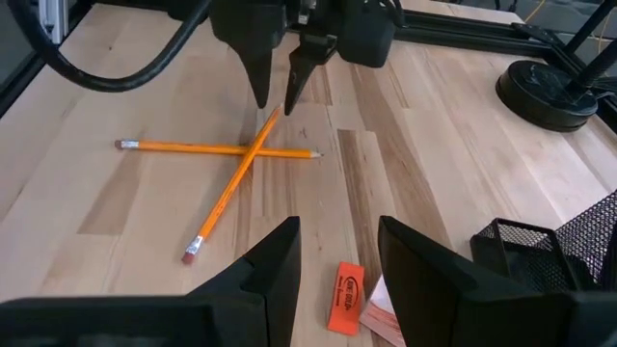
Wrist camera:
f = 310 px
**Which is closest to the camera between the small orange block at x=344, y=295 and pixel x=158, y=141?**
the small orange block at x=344, y=295

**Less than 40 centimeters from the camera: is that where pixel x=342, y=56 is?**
yep

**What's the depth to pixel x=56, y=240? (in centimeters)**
~21.8 centimeters

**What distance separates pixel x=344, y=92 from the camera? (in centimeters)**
~38.5 centimeters

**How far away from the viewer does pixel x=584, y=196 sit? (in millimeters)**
~340 millimeters

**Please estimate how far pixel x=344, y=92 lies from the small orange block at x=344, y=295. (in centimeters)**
~24.9 centimeters

